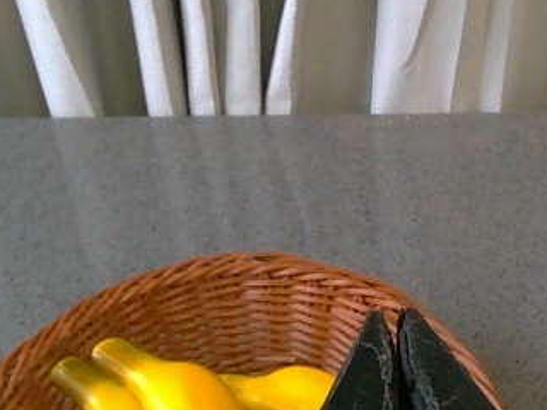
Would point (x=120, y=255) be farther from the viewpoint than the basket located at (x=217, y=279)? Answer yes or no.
yes
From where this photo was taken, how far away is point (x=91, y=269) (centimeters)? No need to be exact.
Approximately 48 centimetres.
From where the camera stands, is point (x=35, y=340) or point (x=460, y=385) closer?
Point (x=460, y=385).
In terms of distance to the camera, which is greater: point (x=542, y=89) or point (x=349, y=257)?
It's point (x=542, y=89).
